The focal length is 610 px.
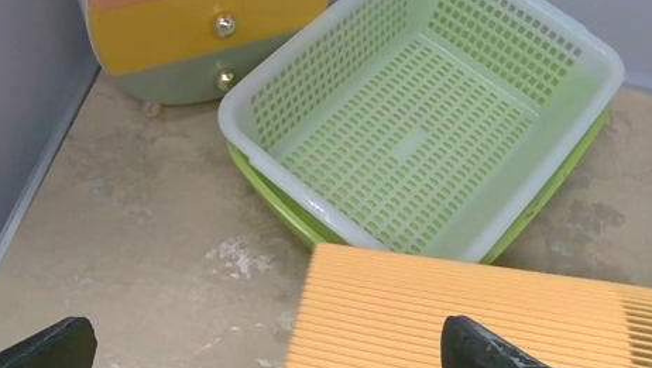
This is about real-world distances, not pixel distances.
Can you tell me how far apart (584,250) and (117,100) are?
0.53m

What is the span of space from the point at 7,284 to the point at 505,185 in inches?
20.13

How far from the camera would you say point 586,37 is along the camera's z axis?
62.8 cm

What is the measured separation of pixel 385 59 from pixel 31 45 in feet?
1.25

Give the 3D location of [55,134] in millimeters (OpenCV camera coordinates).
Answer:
(-294, -53, 652)

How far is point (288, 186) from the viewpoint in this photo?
1.662 feet

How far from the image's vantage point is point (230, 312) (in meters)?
0.57

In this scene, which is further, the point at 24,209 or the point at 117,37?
the point at 24,209

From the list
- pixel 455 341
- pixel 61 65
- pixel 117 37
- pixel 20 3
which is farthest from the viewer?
pixel 61 65

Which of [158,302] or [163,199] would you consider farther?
[163,199]

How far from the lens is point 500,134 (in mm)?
691

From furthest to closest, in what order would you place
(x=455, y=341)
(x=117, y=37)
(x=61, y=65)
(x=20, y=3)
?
(x=61, y=65) > (x=20, y=3) > (x=117, y=37) > (x=455, y=341)

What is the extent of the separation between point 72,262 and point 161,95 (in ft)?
0.62

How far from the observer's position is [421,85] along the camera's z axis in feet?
2.35

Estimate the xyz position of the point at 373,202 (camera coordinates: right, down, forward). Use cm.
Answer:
(4.8, 2.0, 63.4)

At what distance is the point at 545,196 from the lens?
22.45 inches

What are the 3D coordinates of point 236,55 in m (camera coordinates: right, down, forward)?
(-0.090, -0.127, 0.614)

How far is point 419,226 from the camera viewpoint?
62.5cm

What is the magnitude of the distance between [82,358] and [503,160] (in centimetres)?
59.9

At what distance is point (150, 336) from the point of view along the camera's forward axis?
0.55 m

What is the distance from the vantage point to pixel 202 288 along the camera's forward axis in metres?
0.57

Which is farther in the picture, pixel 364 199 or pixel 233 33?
pixel 364 199

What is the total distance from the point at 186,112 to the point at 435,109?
0.28 m
